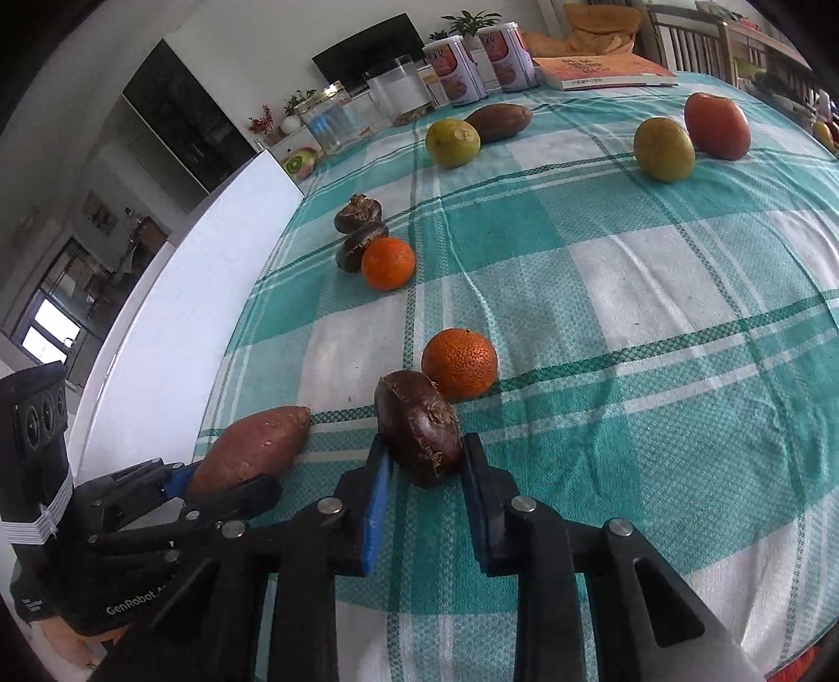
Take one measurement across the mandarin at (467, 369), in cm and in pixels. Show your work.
Physical size: about 3.2 cm
Edges: (435, 334), (487, 391)
Apparent size = sqrt((487 - 435)^2 + (391 - 334)^2) = 77 px
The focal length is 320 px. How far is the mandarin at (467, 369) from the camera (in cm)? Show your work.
Distance = focal length * physical size / apparent size = 320 * 3.2 / 77 = 13.3 cm
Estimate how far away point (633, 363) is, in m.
0.118
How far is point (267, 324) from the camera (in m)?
0.256
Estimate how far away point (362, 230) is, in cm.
20.6
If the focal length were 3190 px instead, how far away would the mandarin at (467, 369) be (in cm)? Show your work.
Distance = focal length * physical size / apparent size = 3190 * 3.2 / 77 = 132.6 cm
